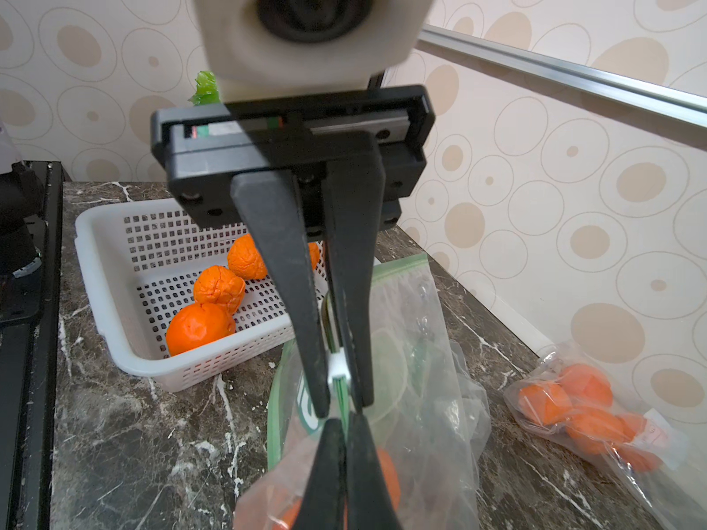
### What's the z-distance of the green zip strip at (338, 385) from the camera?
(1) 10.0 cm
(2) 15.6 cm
(1) 10.0 cm

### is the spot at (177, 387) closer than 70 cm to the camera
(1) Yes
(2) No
(1) Yes

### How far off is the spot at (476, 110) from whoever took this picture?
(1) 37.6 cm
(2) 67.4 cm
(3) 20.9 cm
(2) 67.4 cm

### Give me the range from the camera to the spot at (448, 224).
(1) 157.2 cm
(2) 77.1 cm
(2) 77.1 cm

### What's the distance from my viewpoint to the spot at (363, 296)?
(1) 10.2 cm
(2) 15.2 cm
(1) 10.2 cm

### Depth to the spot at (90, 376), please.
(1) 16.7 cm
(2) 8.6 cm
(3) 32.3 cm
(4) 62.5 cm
(3) 32.3 cm

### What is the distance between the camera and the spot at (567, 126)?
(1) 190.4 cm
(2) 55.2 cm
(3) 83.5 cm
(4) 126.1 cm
(2) 55.2 cm

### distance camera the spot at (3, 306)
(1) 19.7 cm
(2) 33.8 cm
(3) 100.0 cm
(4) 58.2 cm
(2) 33.8 cm

